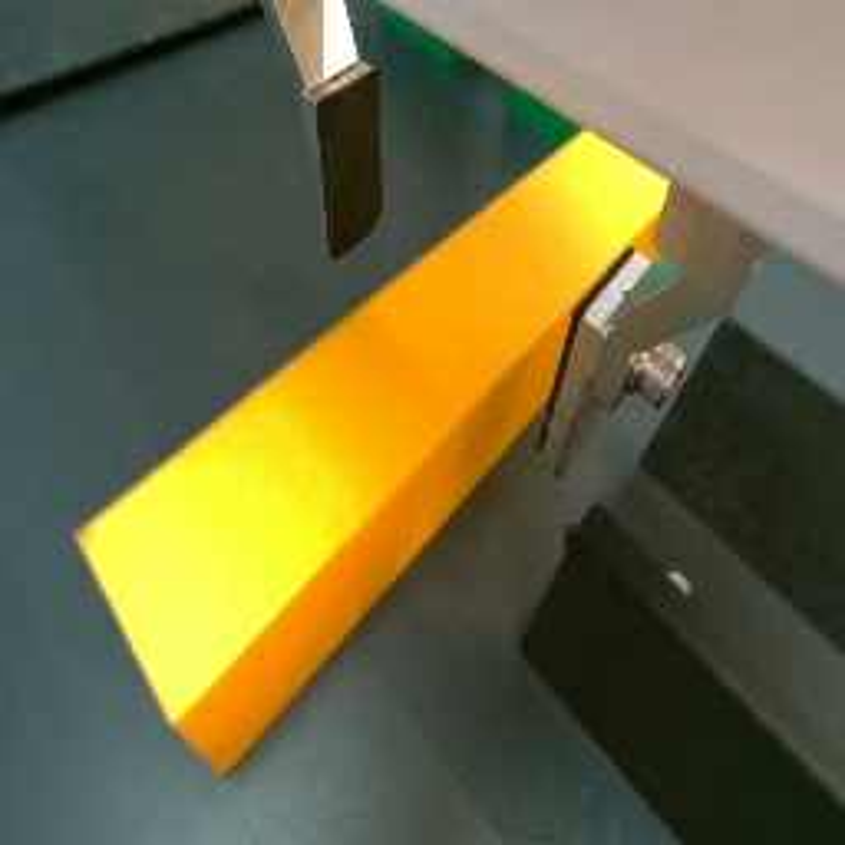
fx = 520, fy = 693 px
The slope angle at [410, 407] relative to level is 0 degrees.
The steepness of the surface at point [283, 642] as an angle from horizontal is 90 degrees.
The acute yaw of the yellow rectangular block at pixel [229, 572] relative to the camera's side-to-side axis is 45 degrees.
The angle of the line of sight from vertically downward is 38 degrees.
